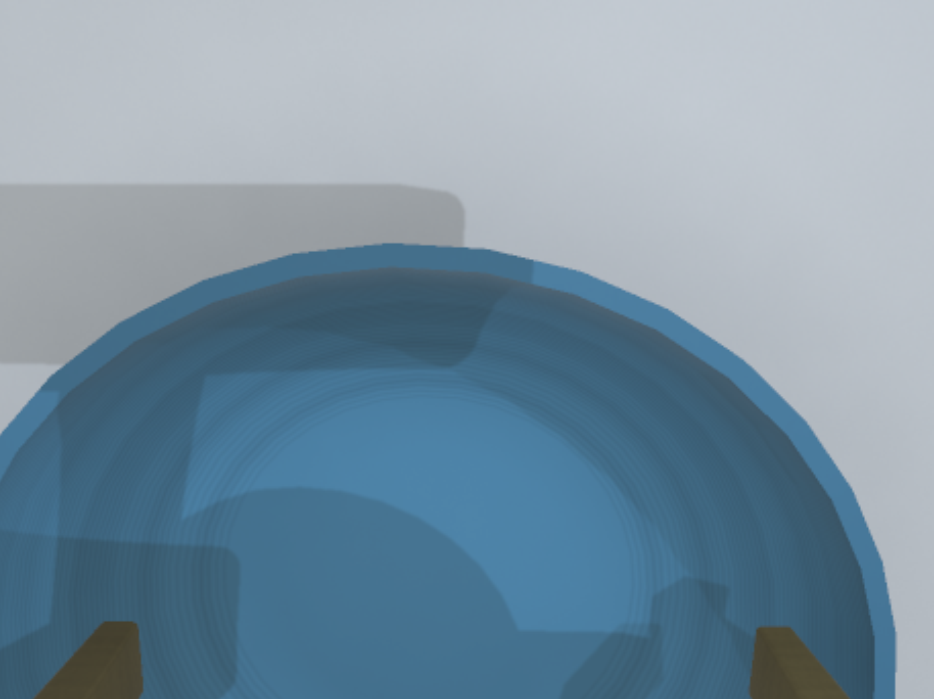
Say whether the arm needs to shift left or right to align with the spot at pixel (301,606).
left
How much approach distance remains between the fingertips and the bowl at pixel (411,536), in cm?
about 2.7 cm
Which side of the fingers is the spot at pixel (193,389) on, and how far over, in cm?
left 4.0 cm
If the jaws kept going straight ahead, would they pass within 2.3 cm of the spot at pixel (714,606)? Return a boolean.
false
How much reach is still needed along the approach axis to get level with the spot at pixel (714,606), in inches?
about 0.7 in
